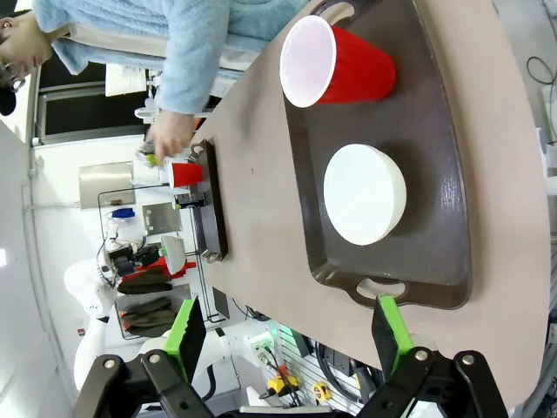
Q: Depth-wise, point x=455, y=198 or point x=388, y=271: which comes first?
A: point x=455, y=198
Q: Tell me the distance between point x=459, y=84 and point x=440, y=317. [mm] Leave out the unit.
A: 255
Q: What's the distance from my viewpoint to point x=419, y=374 in mm? Leave out the unit.
A: 81
Q: Out of point x=440, y=317 and point x=459, y=84, which one is the farther away?
A: point x=440, y=317
Q: In this picture, how far from the camera is point x=407, y=125 in mm? Leave out the unit.
A: 329
Q: If I drew a straight line from point x=273, y=58 to point x=419, y=374, how long would it be in mm? Leave out the unit.
A: 598
